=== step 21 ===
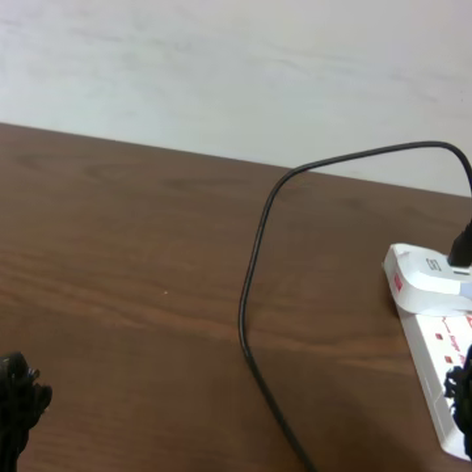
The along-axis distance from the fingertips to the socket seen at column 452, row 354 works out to 168mm.
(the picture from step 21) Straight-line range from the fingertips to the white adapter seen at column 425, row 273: 280mm.
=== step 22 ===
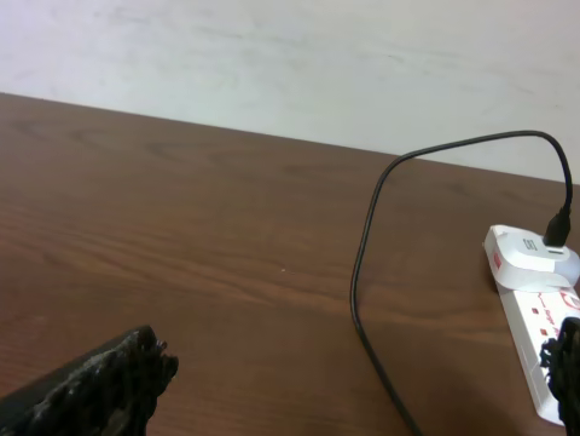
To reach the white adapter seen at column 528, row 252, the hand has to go right.
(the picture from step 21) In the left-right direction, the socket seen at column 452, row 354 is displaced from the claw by 153mm right.
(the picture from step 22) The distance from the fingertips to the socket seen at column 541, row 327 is 260mm.
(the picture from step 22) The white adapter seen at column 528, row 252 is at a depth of 332mm.
